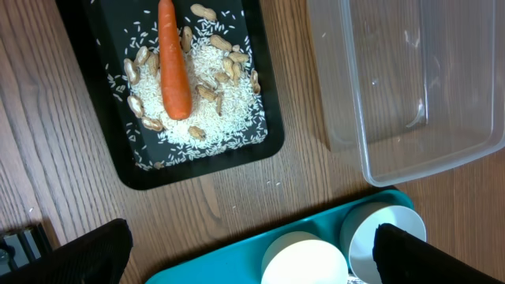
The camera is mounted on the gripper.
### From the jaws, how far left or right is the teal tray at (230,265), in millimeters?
Left: 31 millimeters

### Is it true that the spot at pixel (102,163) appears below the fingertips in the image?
No

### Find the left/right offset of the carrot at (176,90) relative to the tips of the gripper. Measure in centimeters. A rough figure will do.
Left: 8 centimeters

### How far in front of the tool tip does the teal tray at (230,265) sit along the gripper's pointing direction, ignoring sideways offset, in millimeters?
Around 172 millimeters

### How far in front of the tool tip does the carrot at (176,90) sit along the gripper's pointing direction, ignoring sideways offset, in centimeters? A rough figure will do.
Around 19 centimeters

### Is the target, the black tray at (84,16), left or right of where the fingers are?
Left

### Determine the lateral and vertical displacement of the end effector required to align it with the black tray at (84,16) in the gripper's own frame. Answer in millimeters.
Left: 175 millimeters; up: 74 millimeters

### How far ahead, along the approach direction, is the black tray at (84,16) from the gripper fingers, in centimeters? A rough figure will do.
Around 22 centimeters

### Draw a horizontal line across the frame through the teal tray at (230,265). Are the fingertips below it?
No

